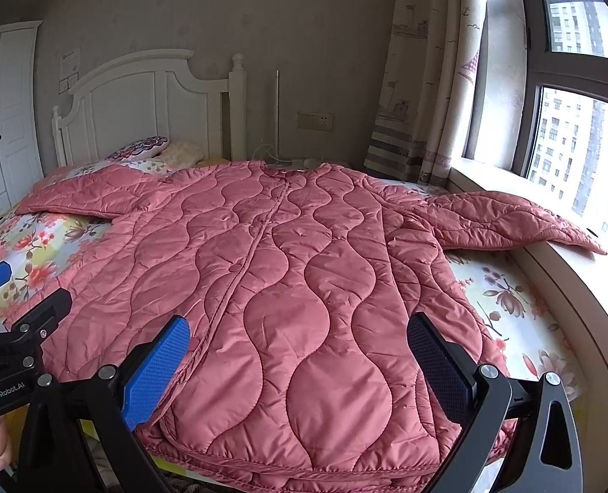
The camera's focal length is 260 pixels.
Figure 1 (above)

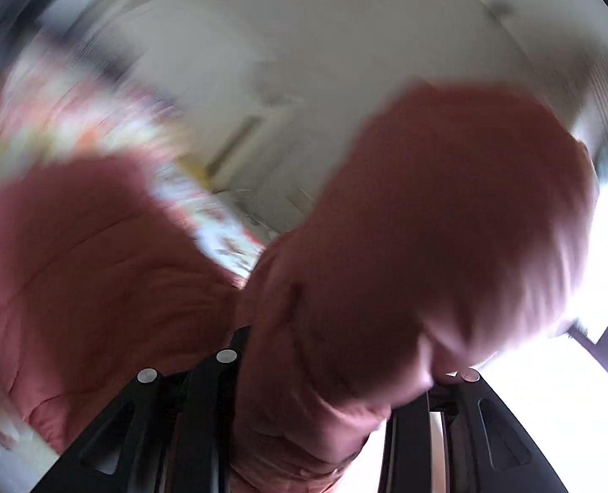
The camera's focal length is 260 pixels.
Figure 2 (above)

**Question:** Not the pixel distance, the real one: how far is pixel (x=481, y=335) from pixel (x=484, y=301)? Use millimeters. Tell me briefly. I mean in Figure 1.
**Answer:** Straight line: 93 millimetres.

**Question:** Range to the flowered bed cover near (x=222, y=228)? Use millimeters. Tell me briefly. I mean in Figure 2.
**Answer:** About 459 millimetres from the camera.

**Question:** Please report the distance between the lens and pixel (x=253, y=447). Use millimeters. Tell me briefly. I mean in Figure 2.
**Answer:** 61 millimetres or so.

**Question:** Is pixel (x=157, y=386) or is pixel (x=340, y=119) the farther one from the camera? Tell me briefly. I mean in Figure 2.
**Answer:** Pixel (x=340, y=119).

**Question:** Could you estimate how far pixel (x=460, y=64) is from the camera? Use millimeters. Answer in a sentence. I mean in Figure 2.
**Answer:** I'd estimate 961 millimetres.

